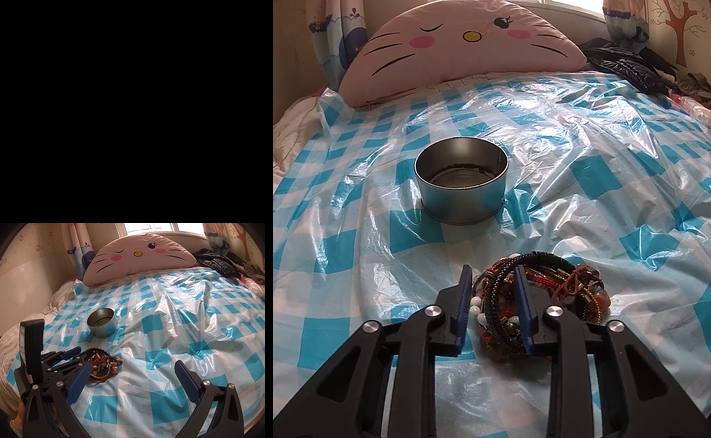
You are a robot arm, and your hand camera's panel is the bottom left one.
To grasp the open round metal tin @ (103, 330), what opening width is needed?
89mm

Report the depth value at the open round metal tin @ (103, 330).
294mm

